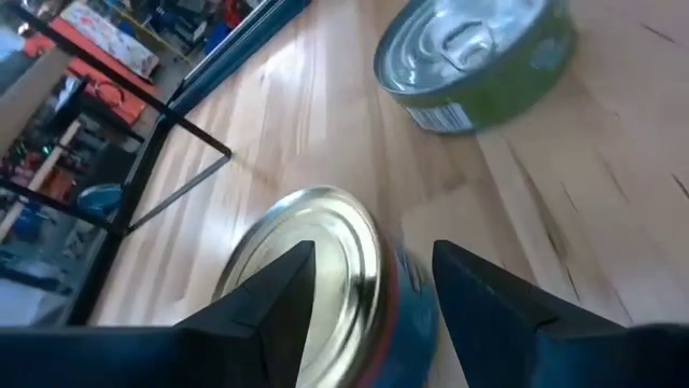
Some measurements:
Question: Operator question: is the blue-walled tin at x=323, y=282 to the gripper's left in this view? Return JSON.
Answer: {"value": true}

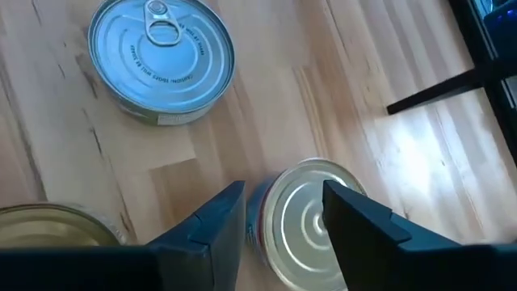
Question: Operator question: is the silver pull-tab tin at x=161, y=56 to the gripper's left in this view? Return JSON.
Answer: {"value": true}

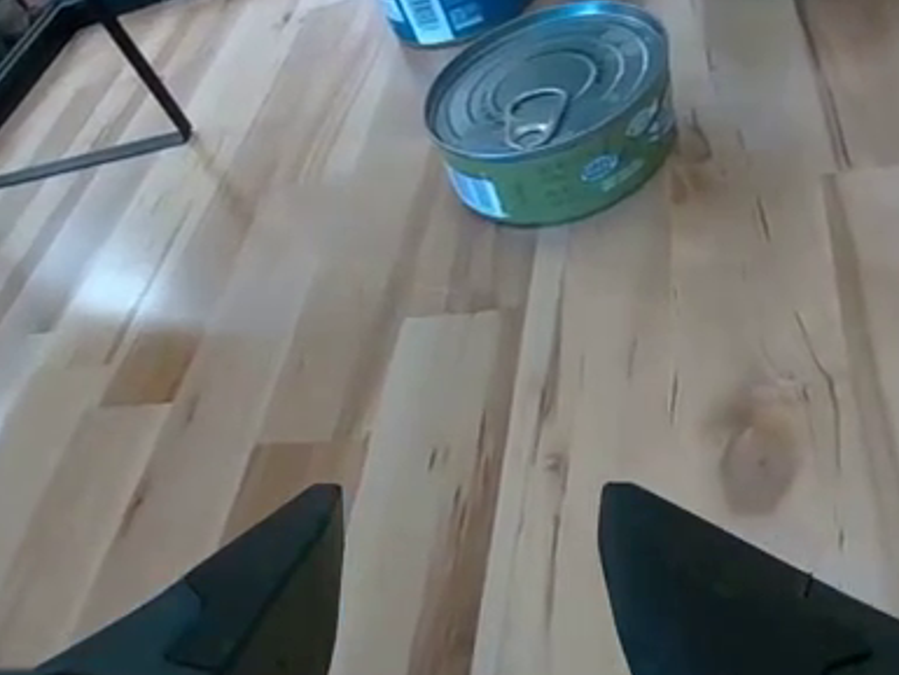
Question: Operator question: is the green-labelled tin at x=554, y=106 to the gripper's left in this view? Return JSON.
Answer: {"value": false}

